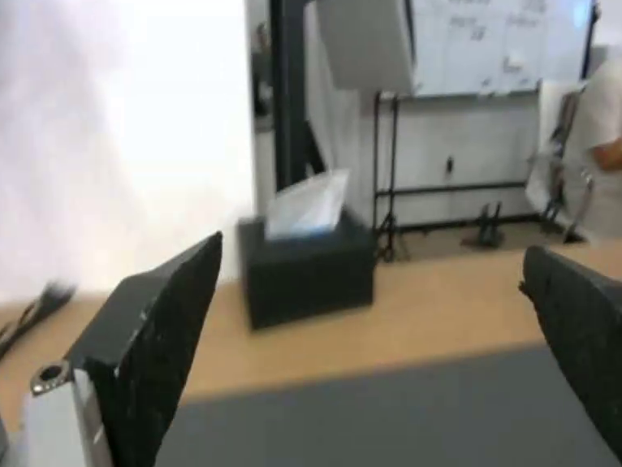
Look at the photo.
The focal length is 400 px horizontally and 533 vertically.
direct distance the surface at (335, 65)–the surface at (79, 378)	1993 mm
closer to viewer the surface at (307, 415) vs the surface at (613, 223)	The surface at (307, 415)
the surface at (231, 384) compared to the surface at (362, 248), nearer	The surface at (231, 384)
